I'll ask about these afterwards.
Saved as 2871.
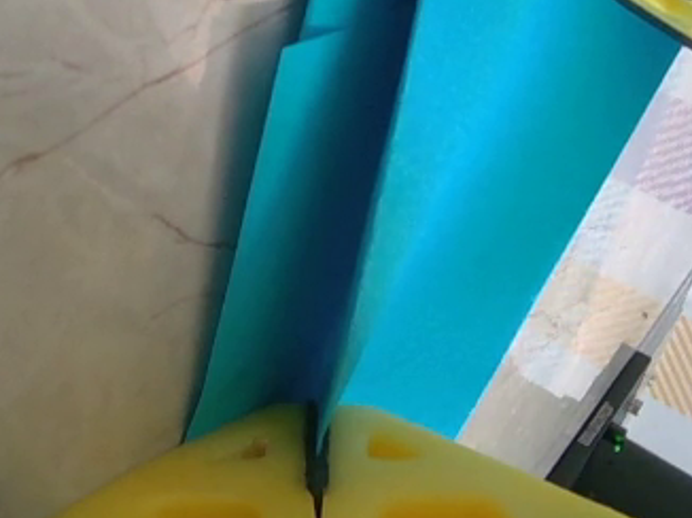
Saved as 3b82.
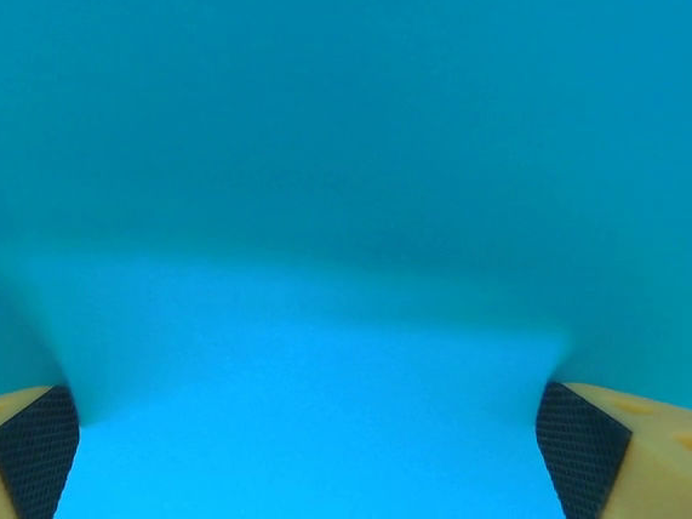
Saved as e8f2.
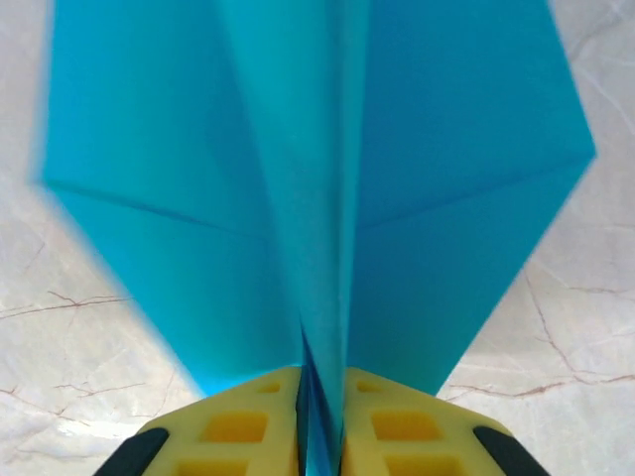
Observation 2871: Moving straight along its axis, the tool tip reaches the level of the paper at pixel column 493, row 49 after 12 millimetres.
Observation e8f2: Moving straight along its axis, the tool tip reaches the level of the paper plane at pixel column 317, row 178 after 18 millimetres.
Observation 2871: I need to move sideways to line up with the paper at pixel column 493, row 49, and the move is 18 millimetres right.
